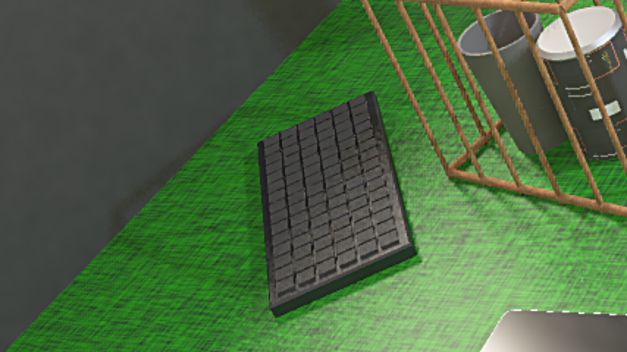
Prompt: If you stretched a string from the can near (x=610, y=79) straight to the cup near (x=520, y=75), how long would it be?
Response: 0.09 meters.

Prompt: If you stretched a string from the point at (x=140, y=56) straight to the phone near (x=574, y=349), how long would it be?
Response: 0.66 meters.

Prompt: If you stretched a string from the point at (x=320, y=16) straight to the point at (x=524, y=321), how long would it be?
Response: 0.72 meters.

